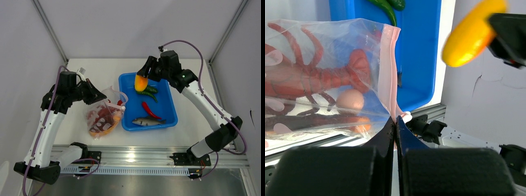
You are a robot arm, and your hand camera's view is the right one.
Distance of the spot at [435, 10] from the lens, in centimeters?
Close to 46.0 cm.
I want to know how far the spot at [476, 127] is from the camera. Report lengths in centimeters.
84.2 cm, roughly.
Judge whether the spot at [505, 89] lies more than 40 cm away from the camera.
Yes.
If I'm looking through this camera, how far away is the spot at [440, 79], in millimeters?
836 mm from the camera.
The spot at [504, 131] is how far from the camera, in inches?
Close to 29.8 in.
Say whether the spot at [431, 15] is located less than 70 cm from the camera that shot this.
Yes.
